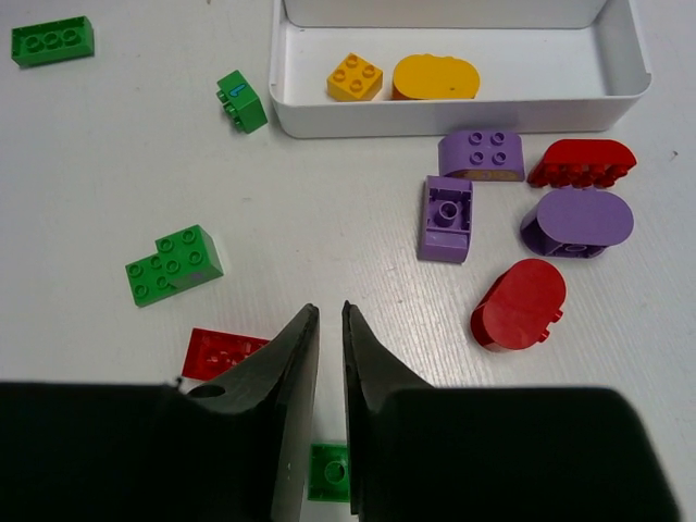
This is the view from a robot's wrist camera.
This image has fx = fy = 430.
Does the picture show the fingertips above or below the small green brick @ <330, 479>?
In the picture, the fingertips are above the small green brick @ <330, 479>.
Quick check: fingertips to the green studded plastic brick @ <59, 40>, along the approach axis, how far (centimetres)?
29.5 centimetres ahead.
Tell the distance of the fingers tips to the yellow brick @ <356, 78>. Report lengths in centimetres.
roughly 23.4 centimetres
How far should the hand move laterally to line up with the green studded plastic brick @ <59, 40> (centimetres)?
Just about 24.3 centimetres left.
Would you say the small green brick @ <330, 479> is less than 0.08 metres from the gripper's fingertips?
no
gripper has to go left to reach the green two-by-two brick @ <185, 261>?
yes
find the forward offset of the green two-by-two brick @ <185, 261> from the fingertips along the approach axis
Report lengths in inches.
Looks like 3.9 inches.
